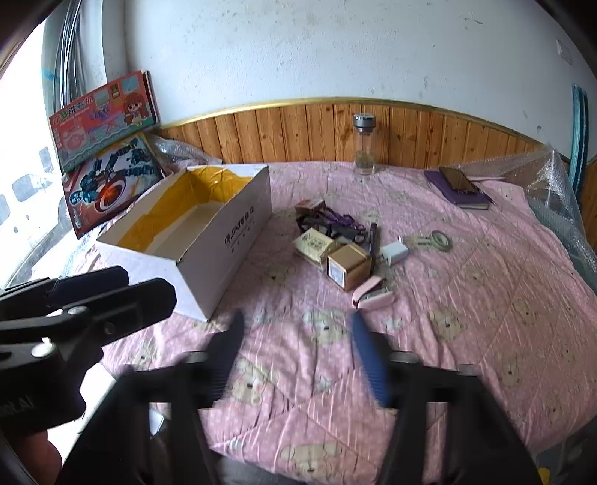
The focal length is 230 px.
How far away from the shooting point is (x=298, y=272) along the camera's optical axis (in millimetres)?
372

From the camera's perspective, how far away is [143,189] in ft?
2.344

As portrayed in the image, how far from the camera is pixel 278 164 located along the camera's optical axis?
2.608 feet

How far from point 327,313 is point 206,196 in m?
0.420

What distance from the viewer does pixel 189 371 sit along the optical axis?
0.223 feet

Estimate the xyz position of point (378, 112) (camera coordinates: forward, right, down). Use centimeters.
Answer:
(61.7, 25.1, -41.4)

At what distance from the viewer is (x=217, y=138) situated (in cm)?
81.6

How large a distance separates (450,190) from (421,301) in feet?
1.329

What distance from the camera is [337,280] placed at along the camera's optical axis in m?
0.335

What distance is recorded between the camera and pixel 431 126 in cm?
58.7

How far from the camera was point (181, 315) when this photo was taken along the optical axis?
1.037 feet

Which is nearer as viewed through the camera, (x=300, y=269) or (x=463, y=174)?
(x=300, y=269)

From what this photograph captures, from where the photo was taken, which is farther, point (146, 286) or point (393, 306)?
point (393, 306)

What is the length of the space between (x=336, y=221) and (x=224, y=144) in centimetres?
61.8

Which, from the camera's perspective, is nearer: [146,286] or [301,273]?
[146,286]

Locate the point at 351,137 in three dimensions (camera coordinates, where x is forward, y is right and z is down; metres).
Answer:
(0.698, 0.176, -0.349)

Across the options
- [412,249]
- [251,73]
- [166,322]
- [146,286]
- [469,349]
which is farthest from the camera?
[251,73]

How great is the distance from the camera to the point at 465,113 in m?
0.516

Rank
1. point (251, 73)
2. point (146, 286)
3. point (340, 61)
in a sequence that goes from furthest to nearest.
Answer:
point (251, 73), point (340, 61), point (146, 286)

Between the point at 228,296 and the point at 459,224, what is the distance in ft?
1.646

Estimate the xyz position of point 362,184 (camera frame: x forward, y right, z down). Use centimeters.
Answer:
(60.8, 17.5, -16.1)

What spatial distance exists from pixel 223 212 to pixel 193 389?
0.917ft

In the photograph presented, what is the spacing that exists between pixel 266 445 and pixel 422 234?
17.39 inches
